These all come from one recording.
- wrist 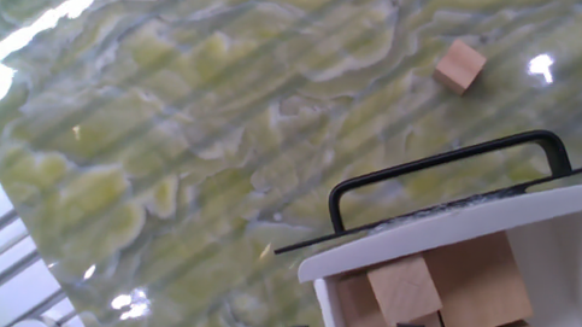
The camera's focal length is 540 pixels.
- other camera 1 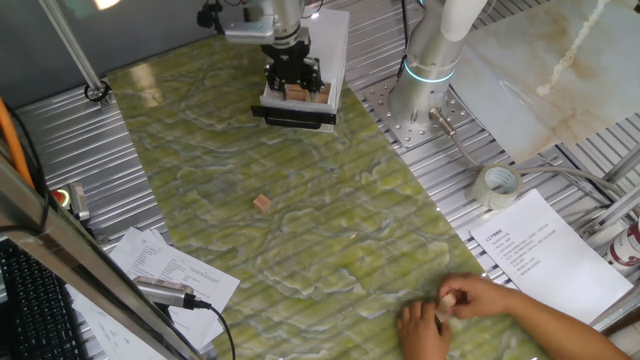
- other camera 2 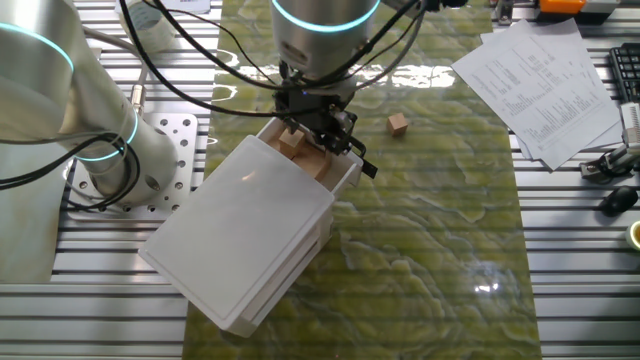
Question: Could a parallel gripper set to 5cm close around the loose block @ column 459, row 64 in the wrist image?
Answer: yes

